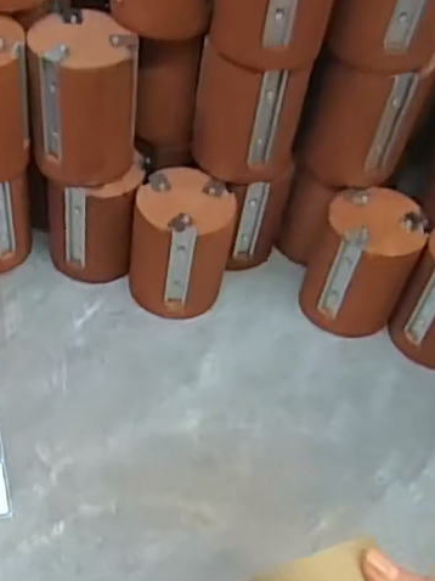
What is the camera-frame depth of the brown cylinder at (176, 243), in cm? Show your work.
Opposite edges: (182, 167), (182, 320)
Physical span across the line of sight: about 12.7 cm
Span in the image = 320 - 167 = 153 px
Focal length: about 750 px
Distance from the camera = focal length * physical span / span in the image = 750 * 12.7 / 153 = 62.3 cm
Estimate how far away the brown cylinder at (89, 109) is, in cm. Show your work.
Opposite edges: (84, 9), (84, 188)
Physical span across the line of sight: about 13.4 cm
Span in the image = 188 - 9 = 179 px
Distance from the camera = focal length * physical span / span in the image = 750 * 13.4 / 179 = 56.1 cm
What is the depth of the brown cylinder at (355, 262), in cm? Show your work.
Opposite edges: (390, 189), (335, 335)
Physical span across the line of sight: about 12.8 cm
Span in the image = sqrt((390 - 335)^2 + (335 - 189)^2) = 156 px
Distance from the camera = focal length * physical span / span in the image = 750 * 12.8 / 156 = 61.5 cm
